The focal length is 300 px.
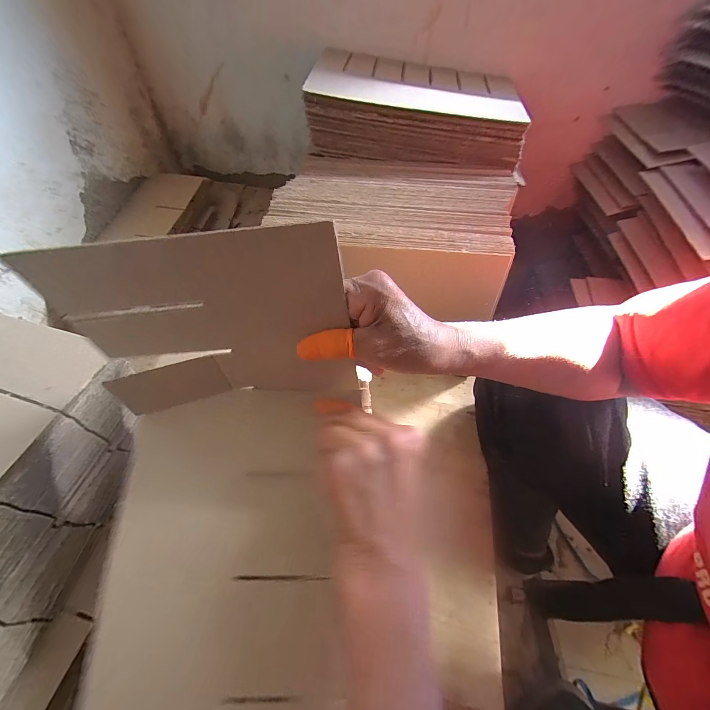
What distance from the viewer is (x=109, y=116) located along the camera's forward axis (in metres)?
0.566

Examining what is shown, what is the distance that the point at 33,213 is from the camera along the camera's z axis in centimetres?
48.5

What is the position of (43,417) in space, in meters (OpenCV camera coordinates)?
(-0.261, 0.052, 0.253)

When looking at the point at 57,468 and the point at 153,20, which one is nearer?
the point at 57,468

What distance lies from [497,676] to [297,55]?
3.097 feet

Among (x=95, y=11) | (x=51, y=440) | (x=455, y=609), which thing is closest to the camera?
(x=51, y=440)

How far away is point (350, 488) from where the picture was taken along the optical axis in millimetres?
196

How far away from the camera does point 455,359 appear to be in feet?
0.749

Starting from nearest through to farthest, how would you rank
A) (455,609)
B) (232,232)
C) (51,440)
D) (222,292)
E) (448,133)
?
(232,232) < (222,292) < (51,440) < (455,609) < (448,133)

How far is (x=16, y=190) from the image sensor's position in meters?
0.458

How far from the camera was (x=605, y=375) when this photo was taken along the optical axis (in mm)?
279

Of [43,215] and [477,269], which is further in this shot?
[43,215]

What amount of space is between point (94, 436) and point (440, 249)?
1.470 feet

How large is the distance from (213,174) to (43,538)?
2.633 feet

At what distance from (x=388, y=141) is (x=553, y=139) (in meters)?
0.415

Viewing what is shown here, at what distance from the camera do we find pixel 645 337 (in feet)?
0.802

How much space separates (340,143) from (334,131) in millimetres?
18

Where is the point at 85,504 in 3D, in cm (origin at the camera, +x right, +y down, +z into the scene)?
(-27.7, 15.3, 31.0)

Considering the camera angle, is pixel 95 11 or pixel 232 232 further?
pixel 95 11

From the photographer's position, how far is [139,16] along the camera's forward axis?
0.536 metres

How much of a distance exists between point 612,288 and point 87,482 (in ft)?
2.813

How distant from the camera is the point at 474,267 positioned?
404 millimetres

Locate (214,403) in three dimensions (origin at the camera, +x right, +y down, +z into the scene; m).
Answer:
(-0.127, 0.044, 0.274)
